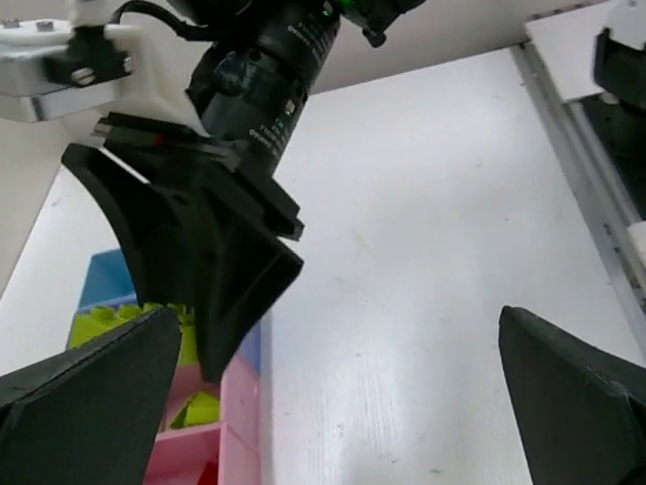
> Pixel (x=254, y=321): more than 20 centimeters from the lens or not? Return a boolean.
true
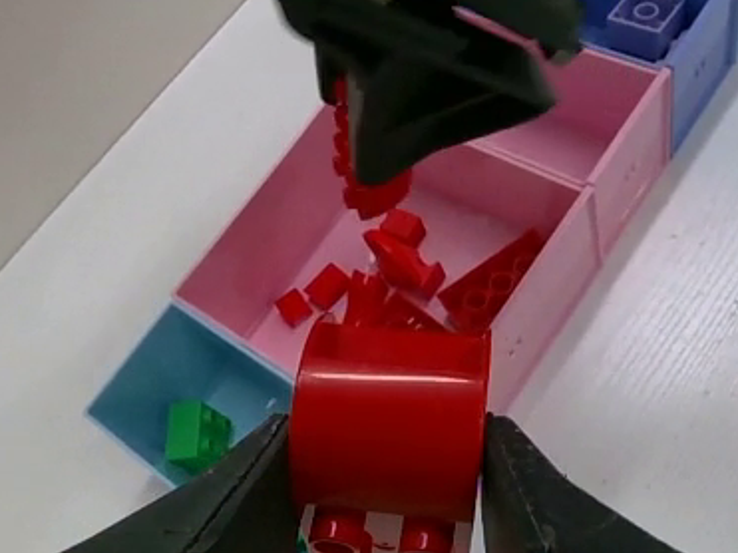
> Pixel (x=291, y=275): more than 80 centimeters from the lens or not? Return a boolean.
false
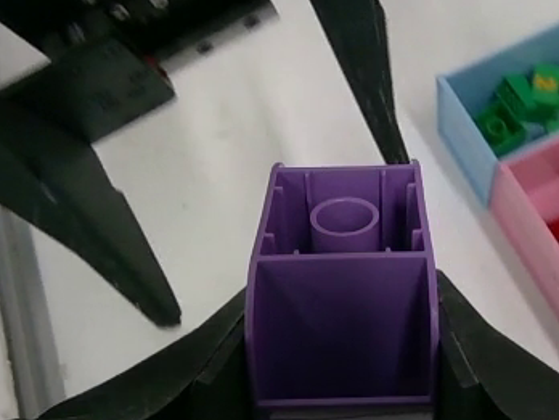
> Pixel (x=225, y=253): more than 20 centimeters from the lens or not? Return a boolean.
true
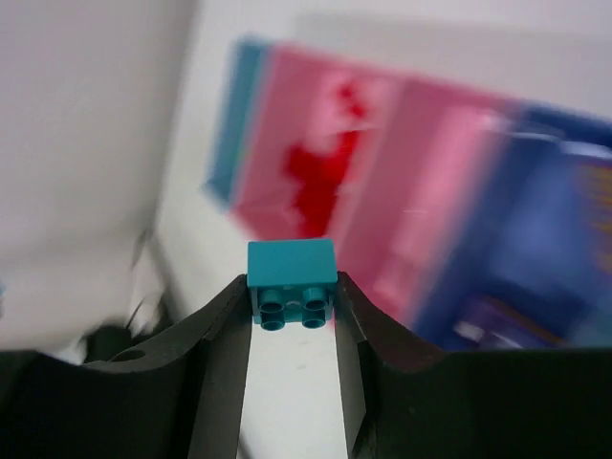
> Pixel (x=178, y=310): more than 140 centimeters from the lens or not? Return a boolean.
false
